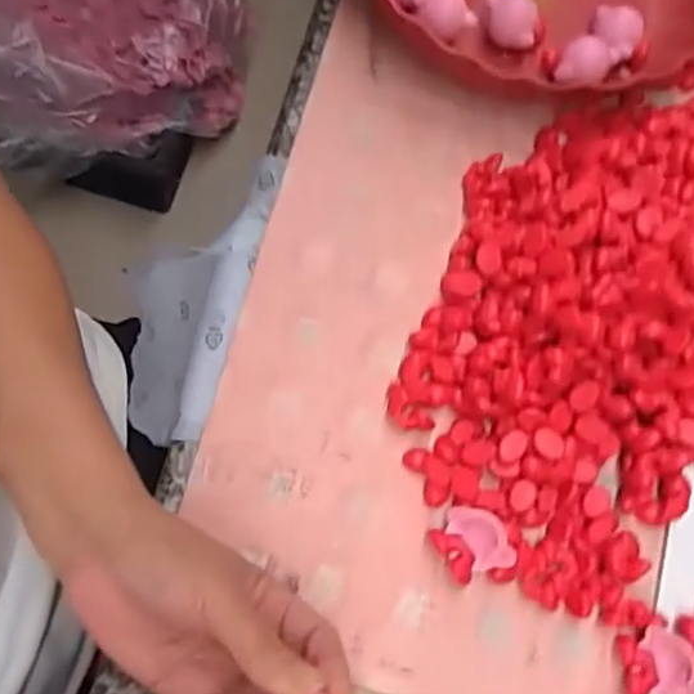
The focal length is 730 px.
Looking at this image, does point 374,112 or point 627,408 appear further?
point 374,112

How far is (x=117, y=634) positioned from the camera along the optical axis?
0.301 m

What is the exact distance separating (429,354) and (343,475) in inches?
3.09

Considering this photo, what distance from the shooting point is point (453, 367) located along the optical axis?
0.390m

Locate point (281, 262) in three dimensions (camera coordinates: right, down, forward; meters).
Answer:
(-0.037, -0.045, 0.401)

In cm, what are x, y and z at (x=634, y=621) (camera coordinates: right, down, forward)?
(14.3, 13.8, 36.6)

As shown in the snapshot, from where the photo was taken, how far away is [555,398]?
15.21 inches

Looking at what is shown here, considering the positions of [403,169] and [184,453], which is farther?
[403,169]

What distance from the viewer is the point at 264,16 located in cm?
160.2

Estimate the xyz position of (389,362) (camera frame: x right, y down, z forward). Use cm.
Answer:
(2.2, 1.0, 39.4)

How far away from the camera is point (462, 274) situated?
15.91 inches

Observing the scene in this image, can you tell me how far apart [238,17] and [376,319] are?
857 millimetres

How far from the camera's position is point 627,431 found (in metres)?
0.386

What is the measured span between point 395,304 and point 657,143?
0.553ft

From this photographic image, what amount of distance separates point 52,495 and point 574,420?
10.26 inches

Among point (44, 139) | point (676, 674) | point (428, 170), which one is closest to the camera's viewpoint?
point (676, 674)

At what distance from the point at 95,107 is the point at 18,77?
10.7 cm

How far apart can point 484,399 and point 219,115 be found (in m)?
0.950

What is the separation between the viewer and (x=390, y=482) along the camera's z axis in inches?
14.73

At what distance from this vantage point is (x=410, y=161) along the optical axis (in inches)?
17.82

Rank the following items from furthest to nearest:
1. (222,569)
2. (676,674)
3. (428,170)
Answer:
(428,170)
(676,674)
(222,569)

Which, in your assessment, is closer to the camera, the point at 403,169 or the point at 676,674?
the point at 676,674

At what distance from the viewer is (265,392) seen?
0.376m
